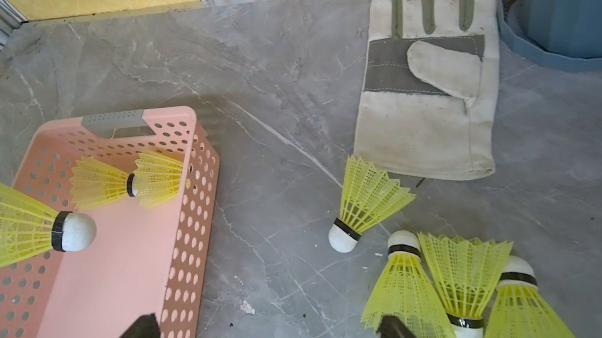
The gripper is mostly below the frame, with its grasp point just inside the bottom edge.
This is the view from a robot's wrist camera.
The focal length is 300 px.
The gripper's remaining advance to be level with the glove at 426,109 is 9.9 in.
Taken left-right from the claw, the glove at 426,109 is located 6.9 in to the right.
